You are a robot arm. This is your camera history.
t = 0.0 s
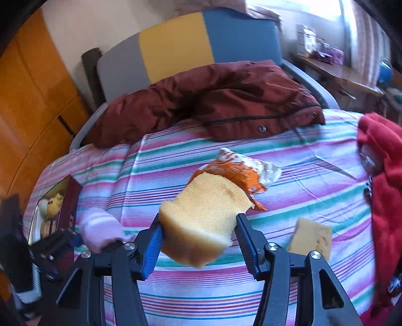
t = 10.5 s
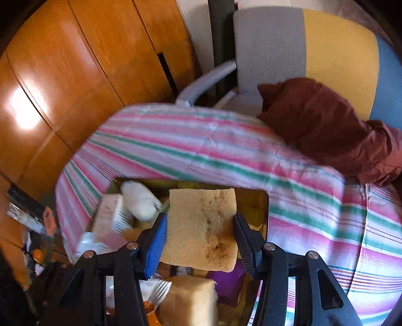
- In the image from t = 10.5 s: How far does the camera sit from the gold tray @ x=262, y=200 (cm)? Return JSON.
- {"answer_cm": 17.2}
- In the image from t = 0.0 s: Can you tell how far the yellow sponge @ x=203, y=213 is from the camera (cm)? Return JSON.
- {"answer_cm": 10.8}
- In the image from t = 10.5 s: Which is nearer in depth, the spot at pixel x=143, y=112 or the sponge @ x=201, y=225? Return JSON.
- {"answer": "sponge @ x=201, y=225"}
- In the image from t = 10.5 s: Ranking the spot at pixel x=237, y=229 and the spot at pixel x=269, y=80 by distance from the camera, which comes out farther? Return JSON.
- {"answer": "spot at pixel x=269, y=80"}
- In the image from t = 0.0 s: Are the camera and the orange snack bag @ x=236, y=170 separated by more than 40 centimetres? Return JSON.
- {"answer": false}
